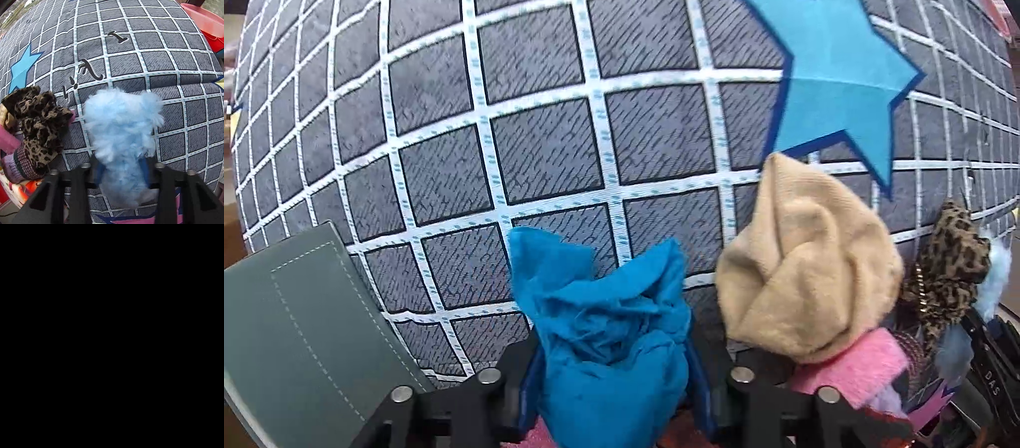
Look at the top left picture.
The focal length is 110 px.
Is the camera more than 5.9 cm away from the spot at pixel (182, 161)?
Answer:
yep
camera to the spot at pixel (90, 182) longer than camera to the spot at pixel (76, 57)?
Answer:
nope
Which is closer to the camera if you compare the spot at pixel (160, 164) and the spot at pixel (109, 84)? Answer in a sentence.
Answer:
Looking at the spot at pixel (160, 164) and the spot at pixel (109, 84), the camera sits closer to the spot at pixel (160, 164).
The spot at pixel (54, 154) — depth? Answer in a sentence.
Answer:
The range from the camera to the spot at pixel (54, 154) is 11.4 cm.
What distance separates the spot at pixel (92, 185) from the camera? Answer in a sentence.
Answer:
The distance between the lens and the spot at pixel (92, 185) is 6.3 cm.
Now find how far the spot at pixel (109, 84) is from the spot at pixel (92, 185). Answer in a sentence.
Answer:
The distance of the spot at pixel (92, 185) from the spot at pixel (109, 84) is about 10.3 cm.
